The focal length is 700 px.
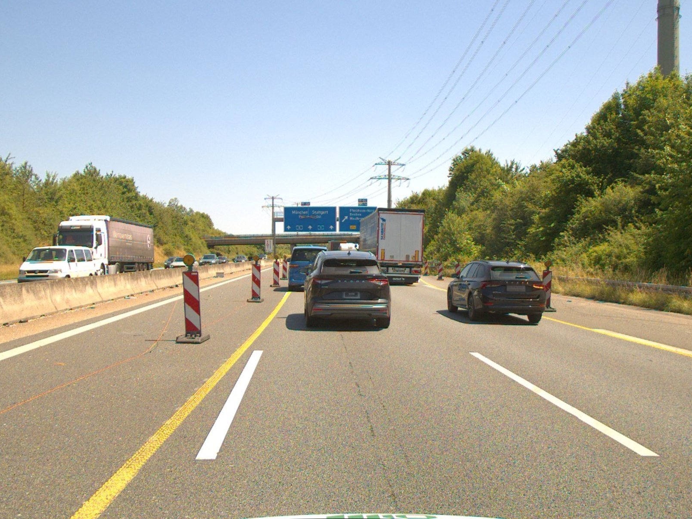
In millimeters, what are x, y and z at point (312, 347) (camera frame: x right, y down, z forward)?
(-556, 1412, 11728)

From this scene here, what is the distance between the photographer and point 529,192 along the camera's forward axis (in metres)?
56.6

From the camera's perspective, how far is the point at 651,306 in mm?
23841

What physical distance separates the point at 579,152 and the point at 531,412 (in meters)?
42.5

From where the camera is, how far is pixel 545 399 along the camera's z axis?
7.67m

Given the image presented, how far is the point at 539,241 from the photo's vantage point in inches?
1796

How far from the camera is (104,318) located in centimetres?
1649

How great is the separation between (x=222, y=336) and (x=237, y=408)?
6037 mm

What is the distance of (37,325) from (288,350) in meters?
6.60

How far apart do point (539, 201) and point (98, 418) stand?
165 feet

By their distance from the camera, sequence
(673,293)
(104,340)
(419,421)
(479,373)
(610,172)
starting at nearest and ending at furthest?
(419,421), (479,373), (104,340), (673,293), (610,172)

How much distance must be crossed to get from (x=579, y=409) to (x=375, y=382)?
95.2 inches

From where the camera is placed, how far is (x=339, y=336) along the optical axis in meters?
13.3

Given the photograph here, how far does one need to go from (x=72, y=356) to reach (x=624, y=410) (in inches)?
300

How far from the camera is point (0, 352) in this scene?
10.6 m

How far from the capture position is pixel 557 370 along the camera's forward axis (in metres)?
9.66

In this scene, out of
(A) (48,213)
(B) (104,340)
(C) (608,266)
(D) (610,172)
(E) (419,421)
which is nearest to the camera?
(E) (419,421)

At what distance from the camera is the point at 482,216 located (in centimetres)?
6451

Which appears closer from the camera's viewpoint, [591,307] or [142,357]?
[142,357]

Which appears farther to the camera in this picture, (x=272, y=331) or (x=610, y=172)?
(x=610, y=172)

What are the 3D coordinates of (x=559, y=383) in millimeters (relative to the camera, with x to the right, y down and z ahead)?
(2665, 1475, 8730)

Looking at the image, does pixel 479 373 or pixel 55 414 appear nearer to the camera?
pixel 55 414

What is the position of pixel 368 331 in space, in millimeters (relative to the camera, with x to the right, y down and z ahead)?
(470, 1404, 14416)
